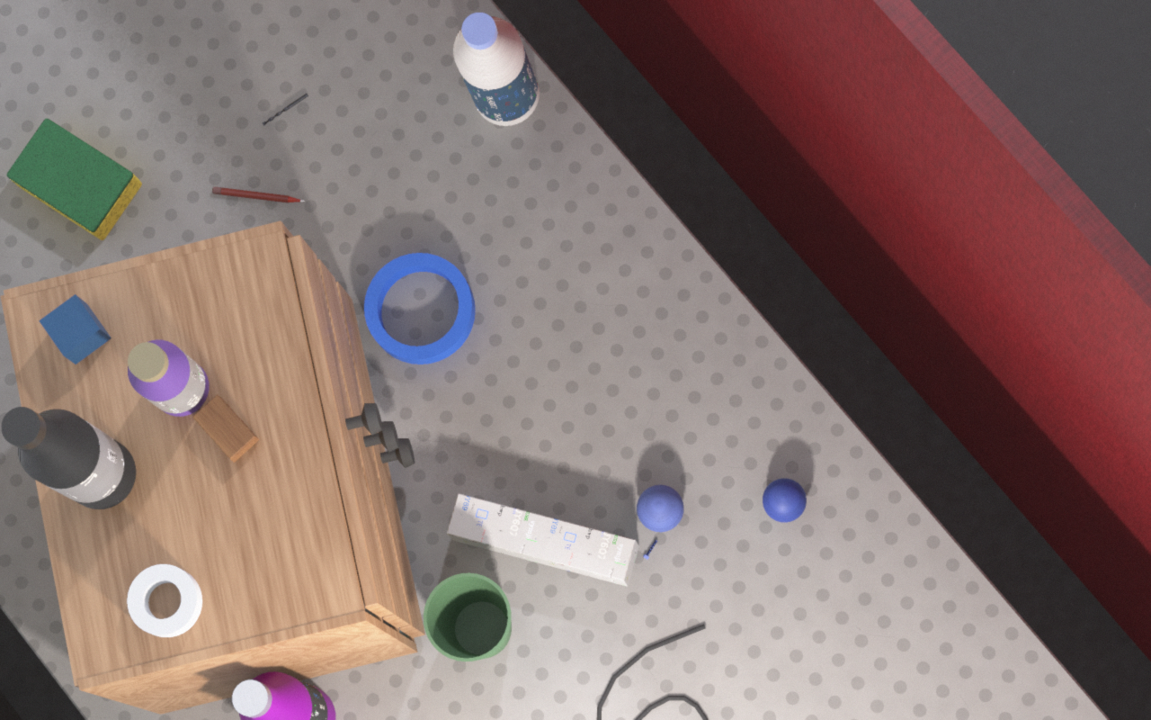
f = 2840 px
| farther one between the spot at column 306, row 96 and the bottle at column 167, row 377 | spot at column 306, row 96 |
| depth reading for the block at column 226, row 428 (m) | 2.34 |
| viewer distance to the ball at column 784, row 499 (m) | 2.54 |
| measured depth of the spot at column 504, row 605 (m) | 2.51 |
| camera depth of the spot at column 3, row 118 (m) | 2.72 |
